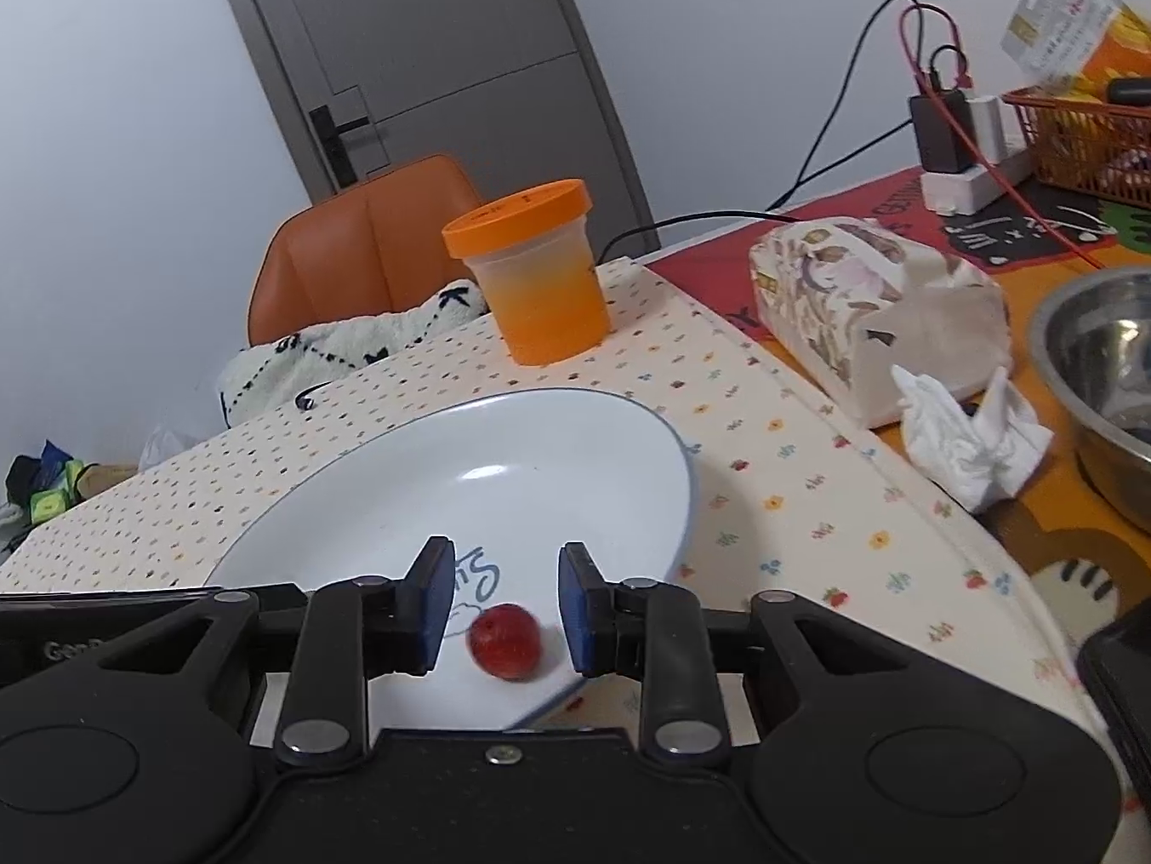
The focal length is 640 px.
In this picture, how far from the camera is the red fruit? 0.19 m.
